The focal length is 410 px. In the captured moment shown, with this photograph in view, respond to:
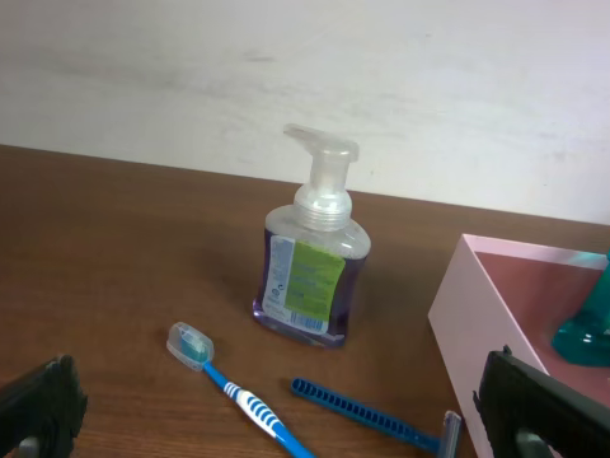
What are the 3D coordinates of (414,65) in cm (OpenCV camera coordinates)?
(14.5, -21.7, 55.3)

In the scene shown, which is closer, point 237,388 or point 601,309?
point 237,388

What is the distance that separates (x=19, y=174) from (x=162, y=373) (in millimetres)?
391

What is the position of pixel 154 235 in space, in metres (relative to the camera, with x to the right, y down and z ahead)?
(-0.165, 0.008, 0.444)

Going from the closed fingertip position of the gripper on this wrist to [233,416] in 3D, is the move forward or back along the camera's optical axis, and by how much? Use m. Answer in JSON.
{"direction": "forward", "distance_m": 0.176}

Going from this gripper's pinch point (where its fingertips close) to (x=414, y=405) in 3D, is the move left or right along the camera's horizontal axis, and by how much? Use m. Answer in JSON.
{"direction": "right", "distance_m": 0.086}

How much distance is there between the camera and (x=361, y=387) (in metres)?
0.31

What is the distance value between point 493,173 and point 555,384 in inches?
24.25

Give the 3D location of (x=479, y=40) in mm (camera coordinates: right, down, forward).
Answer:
(225, -243, 540)

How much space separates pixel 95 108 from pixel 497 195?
2.009 ft

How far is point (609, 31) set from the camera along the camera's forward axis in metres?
0.54

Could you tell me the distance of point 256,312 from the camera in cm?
35.2

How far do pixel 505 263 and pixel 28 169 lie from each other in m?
0.58

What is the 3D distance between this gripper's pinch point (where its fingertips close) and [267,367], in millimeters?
232

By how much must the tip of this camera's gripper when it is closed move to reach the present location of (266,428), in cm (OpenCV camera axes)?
(-1.9, 9.1, 16.3)

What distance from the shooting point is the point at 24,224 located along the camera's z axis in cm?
42.3

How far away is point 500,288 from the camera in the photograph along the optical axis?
367 millimetres

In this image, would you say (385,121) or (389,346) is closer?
(389,346)

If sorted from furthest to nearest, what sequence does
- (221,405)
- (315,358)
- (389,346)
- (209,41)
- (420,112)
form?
(420,112) → (209,41) → (389,346) → (315,358) → (221,405)

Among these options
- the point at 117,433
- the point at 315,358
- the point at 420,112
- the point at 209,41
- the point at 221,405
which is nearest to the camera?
the point at 117,433

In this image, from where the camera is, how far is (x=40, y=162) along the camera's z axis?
0.56 m

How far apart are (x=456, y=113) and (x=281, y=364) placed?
44.3 cm

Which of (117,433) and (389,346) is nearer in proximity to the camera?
(117,433)

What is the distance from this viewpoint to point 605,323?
0.35m

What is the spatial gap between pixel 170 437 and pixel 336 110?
46.0 centimetres

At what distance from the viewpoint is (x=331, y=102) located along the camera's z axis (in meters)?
0.57

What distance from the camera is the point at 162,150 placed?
23.76 inches
